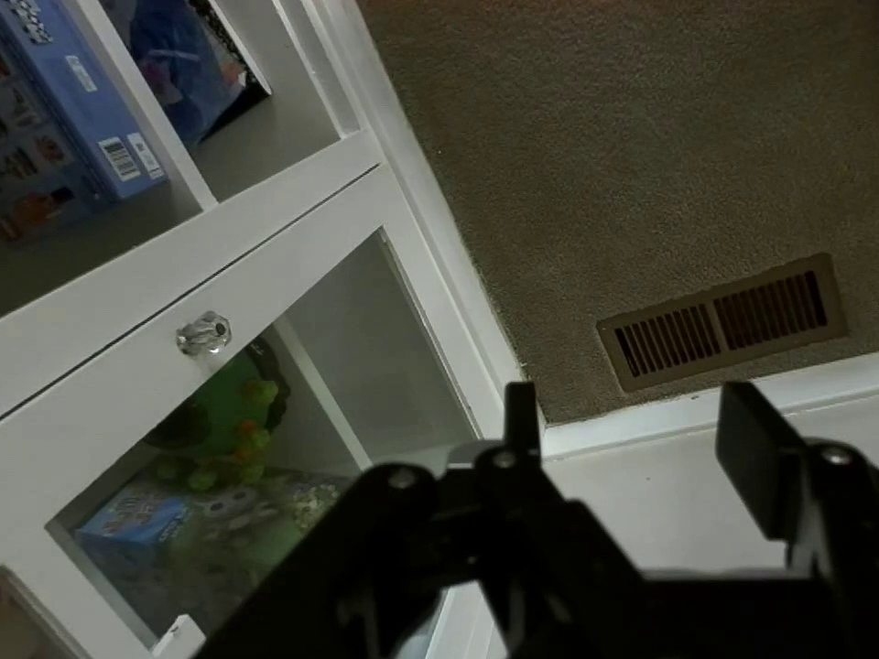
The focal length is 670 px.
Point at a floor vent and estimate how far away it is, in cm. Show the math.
Location: (772, 312)
Endpoints: (608, 354), (837, 293)
Size in pixels = √((837 - 608)² + (354 - 293)²) = 237 px
Physical size ≈ 32.9 cm
Distance = focal length × physical size / size in pixels = 670 × 32.9 / 237 = 93.0 cm
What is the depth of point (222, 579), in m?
0.603
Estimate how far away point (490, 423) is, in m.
1.022
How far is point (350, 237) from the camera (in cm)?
75.8
